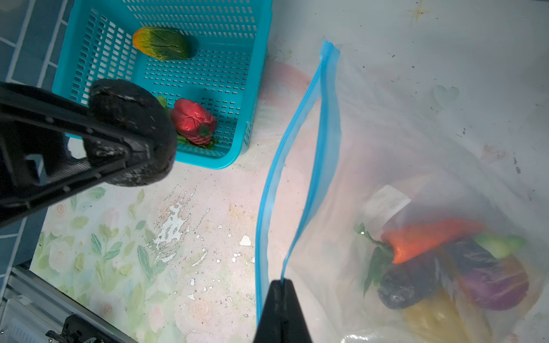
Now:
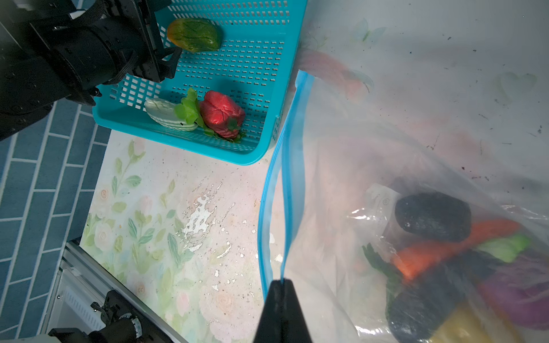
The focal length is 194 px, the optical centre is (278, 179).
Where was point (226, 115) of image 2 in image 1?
[198, 122]
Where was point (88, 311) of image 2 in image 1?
[41, 342]
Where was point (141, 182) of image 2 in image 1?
[106, 194]
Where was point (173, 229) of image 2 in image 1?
[144, 240]
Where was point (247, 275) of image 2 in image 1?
[224, 280]
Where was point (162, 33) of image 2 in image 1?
[128, 40]
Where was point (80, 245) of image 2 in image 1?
[30, 269]
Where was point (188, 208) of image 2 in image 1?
[160, 217]
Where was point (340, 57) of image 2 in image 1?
[304, 69]
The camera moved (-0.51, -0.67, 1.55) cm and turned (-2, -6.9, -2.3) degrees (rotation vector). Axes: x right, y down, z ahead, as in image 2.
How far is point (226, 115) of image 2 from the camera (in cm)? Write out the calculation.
Match in image 1: (198, 122)
Lens distortion: small
Corrected for the turn = (198, 122) rotated by (2, 6.9, 2.3) degrees = (226, 114)
Disparity in y = 114 − 115 = -1 px, too small to triangulate
Depth ≈ 30.7 cm
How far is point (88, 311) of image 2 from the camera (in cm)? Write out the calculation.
Match in image 1: (41, 342)
Lens distortion: small, but non-square pixels can throw off triangulation
Depth ≈ 47.7 cm
